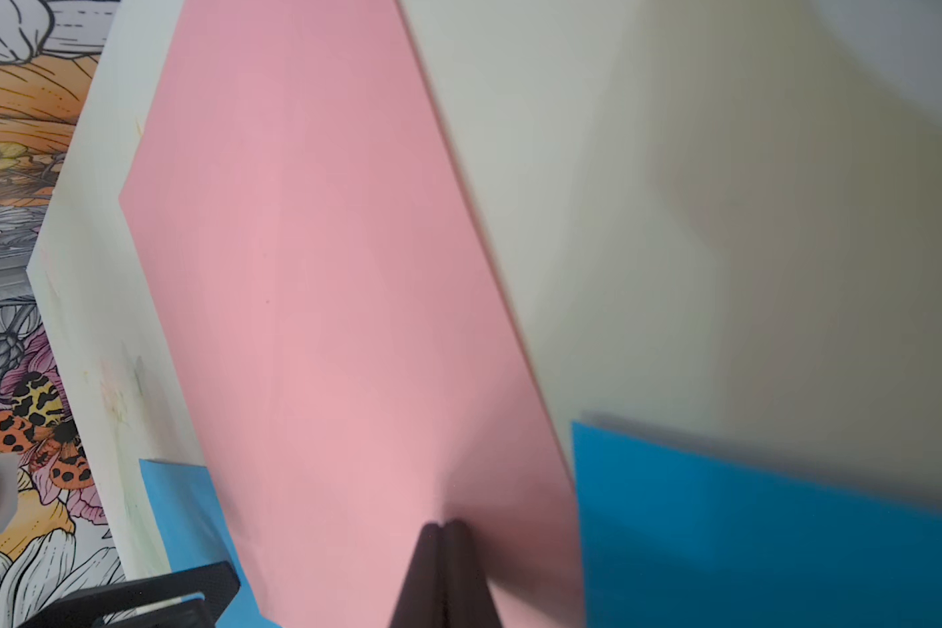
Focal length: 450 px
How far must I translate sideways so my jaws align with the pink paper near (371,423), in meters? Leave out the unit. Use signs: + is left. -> +0.019
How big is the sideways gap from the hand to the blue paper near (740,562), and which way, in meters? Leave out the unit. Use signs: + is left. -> -0.042
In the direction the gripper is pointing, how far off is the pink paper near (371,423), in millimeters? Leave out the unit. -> 25
